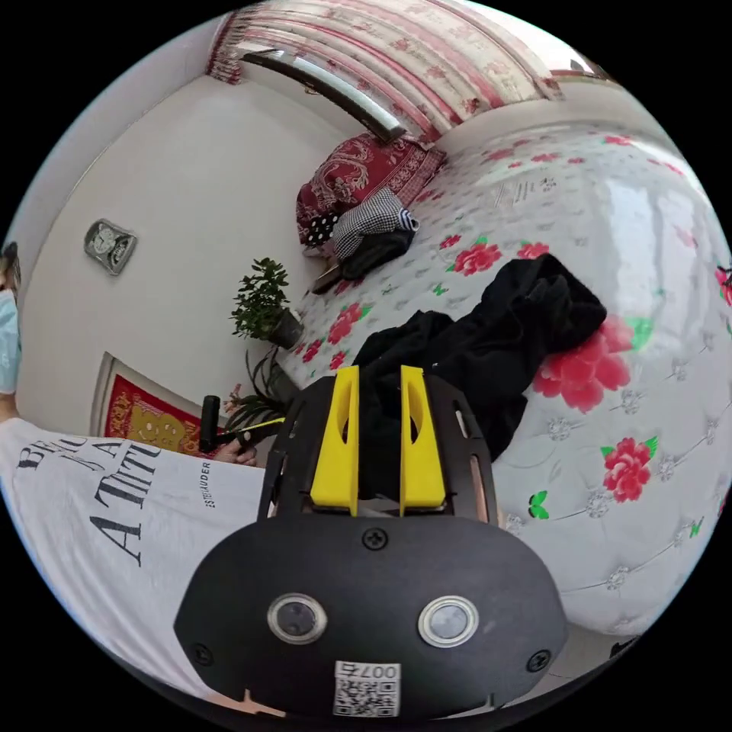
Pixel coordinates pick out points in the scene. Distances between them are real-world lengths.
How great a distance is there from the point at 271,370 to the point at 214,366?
1.743 ft

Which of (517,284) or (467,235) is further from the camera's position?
(467,235)

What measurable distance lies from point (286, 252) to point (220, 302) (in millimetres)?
716

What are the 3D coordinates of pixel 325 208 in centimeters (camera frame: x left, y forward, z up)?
(33.2, 137.2, 130.5)

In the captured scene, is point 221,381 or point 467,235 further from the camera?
point 221,381

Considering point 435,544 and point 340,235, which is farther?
point 340,235

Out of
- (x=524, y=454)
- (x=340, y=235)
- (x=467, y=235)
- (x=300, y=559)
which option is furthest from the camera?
(x=340, y=235)

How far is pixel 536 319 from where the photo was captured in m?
0.27

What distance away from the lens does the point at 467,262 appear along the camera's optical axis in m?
0.62

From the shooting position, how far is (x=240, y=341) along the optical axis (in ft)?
5.32

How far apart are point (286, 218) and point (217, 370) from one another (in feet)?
4.87

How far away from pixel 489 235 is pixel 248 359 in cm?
181.7

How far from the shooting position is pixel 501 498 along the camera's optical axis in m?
0.28

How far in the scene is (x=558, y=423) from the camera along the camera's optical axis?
10.55 inches

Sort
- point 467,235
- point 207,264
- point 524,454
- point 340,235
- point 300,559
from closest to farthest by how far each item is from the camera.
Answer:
point 300,559 → point 524,454 → point 467,235 → point 340,235 → point 207,264

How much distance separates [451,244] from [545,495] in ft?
2.86

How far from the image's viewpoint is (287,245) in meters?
1.64

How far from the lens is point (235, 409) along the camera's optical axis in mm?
1566

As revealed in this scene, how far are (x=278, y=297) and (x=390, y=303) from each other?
0.78 m

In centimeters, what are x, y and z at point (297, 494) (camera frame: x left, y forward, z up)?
(2.3, 6.0, -3.8)

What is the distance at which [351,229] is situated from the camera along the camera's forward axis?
948 mm

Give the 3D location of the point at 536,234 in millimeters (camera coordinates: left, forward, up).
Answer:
(-513, 447, 428)

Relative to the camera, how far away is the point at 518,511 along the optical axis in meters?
0.24
